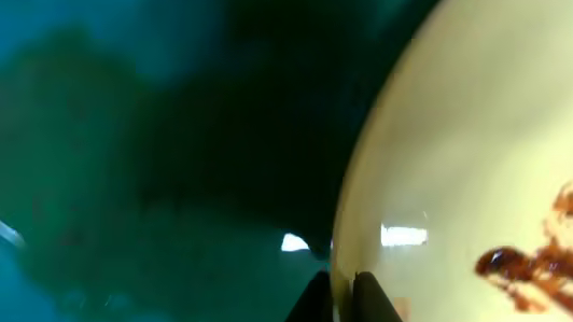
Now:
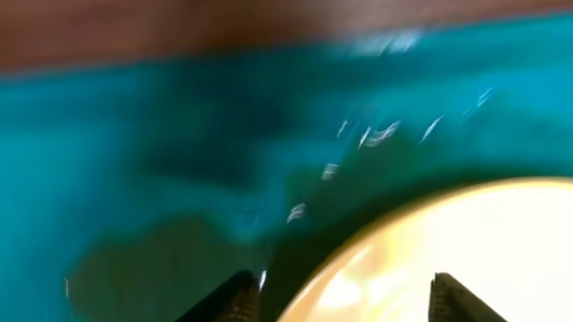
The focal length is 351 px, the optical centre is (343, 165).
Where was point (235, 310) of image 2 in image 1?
on the gripper
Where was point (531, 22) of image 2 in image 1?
out of view
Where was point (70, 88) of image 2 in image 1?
out of view
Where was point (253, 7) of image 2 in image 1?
out of view
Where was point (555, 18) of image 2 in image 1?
out of view
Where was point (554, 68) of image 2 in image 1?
out of view
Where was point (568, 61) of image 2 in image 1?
out of view
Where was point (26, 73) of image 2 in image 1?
out of view
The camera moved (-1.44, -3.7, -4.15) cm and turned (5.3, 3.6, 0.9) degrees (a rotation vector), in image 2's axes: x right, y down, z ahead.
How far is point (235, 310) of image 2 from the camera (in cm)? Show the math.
Same point in image 1: it moves with the camera, so can't triangulate
Estimated depth ≈ 7.6 cm
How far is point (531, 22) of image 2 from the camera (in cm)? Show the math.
Same point in image 1: out of view, so can't triangulate
Estimated depth ≈ 11.7 cm
